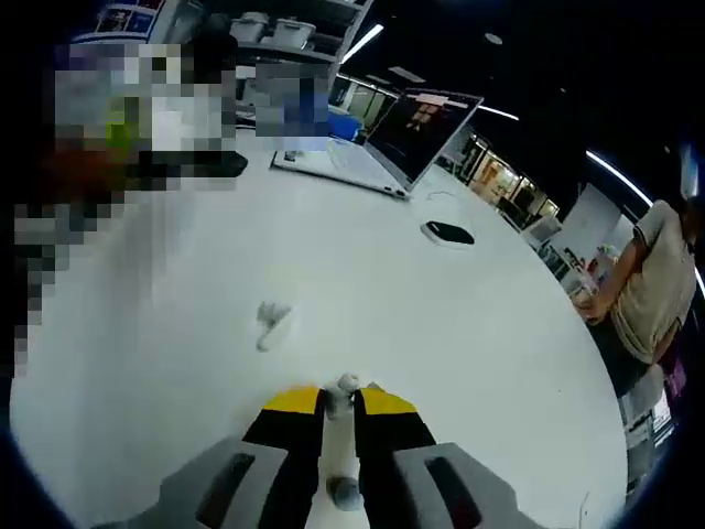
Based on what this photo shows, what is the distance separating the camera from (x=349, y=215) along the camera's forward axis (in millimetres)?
290

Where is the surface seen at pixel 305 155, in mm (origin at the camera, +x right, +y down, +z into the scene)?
(-71, -229, 385)

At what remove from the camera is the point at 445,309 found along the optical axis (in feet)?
0.722

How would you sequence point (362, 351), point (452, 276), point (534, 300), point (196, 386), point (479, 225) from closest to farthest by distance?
point (196, 386) < point (362, 351) < point (452, 276) < point (534, 300) < point (479, 225)

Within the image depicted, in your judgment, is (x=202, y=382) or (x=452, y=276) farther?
(x=452, y=276)

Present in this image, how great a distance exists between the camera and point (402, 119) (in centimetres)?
47.1

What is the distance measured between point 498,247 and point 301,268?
0.500 m

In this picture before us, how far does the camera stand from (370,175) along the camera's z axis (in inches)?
16.23

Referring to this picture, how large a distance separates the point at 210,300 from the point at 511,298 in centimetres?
39.9

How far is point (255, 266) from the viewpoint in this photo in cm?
17.6

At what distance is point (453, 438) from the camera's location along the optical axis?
0.121 metres

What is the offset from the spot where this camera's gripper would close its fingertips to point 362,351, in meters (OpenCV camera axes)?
(0.002, -0.006, 0.027)

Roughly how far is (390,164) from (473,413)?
0.484 meters

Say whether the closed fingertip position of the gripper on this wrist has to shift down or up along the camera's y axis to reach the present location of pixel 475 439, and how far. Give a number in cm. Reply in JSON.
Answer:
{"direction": "down", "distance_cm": 6.5}

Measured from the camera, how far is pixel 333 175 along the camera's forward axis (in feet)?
1.170

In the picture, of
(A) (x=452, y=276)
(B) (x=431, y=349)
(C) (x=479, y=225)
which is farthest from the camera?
(C) (x=479, y=225)

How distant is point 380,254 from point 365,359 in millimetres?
131

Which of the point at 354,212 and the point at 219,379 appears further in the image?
the point at 354,212

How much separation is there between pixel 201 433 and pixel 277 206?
9.13 inches

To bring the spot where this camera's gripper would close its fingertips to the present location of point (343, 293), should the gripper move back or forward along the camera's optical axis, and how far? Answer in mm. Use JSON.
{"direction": "forward", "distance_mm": 60}

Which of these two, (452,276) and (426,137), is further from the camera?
(426,137)

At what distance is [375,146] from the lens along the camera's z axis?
55.5cm

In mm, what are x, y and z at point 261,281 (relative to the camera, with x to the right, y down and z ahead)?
(-62, 2, 168)

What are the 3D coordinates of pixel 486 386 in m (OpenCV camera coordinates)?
(0.127, 0.096, 0.163)

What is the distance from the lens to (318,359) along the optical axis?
0.457 feet

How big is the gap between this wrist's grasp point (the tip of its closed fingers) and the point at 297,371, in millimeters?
39

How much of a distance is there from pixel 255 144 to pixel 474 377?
0.530m
